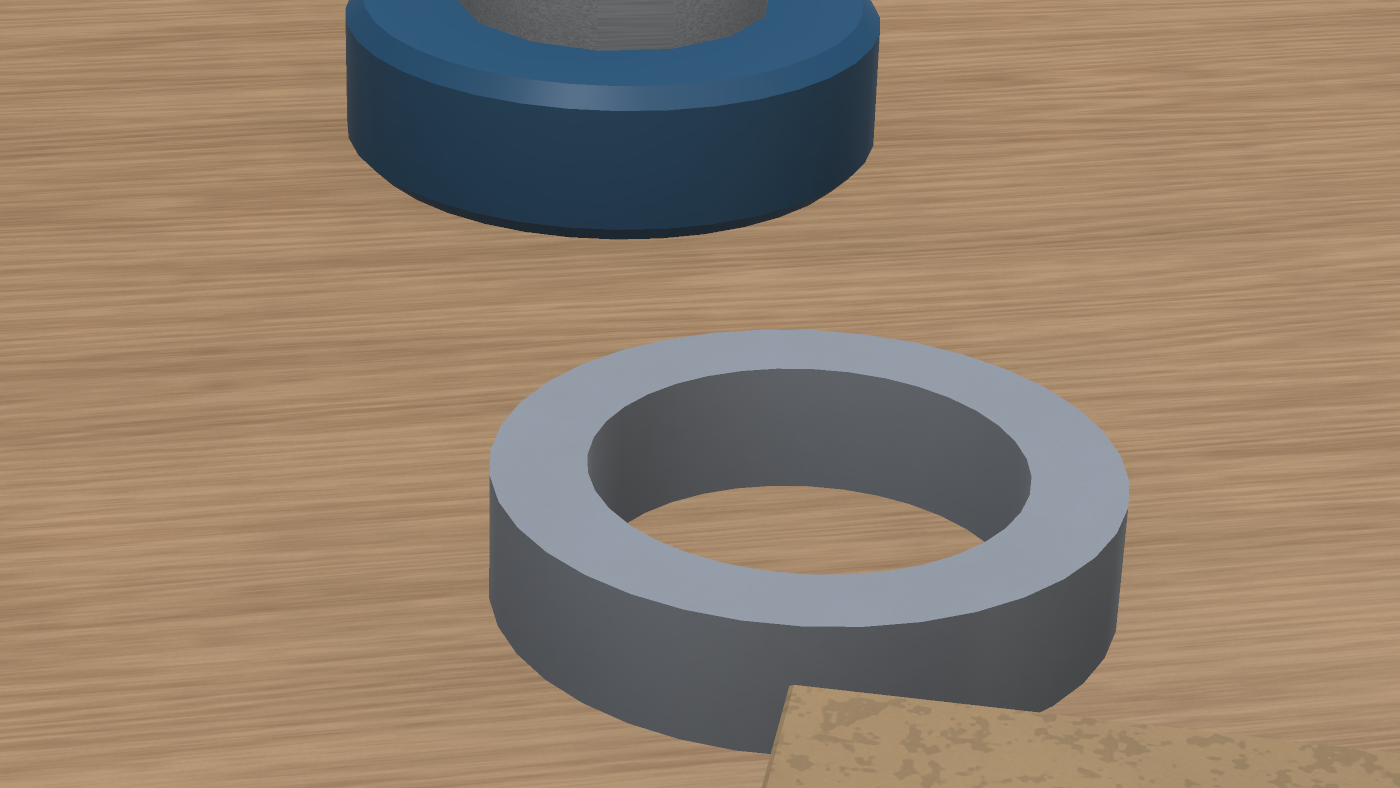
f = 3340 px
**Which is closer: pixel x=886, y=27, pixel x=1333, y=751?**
pixel x=1333, y=751

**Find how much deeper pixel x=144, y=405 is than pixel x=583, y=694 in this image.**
9.3 cm

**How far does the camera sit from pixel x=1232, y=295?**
69.9 cm

